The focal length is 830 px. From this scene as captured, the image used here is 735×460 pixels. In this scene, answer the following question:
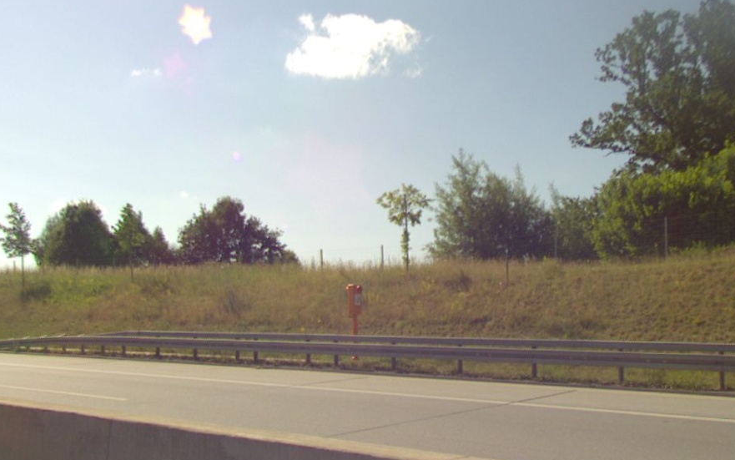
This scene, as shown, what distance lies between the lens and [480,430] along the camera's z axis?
10.9 metres

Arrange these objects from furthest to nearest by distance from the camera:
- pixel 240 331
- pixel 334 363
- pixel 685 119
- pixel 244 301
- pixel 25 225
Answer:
1. pixel 685 119
2. pixel 25 225
3. pixel 244 301
4. pixel 240 331
5. pixel 334 363

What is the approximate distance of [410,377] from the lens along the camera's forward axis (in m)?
20.2

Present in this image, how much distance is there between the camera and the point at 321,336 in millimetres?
22759

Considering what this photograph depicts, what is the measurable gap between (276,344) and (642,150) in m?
45.8

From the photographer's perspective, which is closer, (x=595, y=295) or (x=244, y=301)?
(x=595, y=295)

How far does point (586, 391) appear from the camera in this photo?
16.5 meters

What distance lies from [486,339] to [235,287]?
14981mm

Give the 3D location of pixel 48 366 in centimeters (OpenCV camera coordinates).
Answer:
(-996, 412, 2535)

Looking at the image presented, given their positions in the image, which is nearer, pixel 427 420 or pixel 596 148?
pixel 427 420

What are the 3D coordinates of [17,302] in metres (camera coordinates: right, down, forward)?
(-19.30, 3.87, 44.96)

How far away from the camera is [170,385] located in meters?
18.0

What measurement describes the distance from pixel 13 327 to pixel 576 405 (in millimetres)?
34309

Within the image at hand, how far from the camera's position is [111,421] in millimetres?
12027

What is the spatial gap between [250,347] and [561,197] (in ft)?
132

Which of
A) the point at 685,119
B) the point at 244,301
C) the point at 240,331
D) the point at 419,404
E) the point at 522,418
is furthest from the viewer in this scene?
the point at 685,119

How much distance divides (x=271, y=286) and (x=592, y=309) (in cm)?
1464

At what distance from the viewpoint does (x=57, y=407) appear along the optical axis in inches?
545

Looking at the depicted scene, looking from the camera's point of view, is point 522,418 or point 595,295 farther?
point 595,295

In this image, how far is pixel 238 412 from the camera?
42.5 ft

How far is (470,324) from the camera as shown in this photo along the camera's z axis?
24.3m

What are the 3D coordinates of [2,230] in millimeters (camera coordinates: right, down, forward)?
(-21247, 62, 47751)

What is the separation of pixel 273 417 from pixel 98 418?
271cm
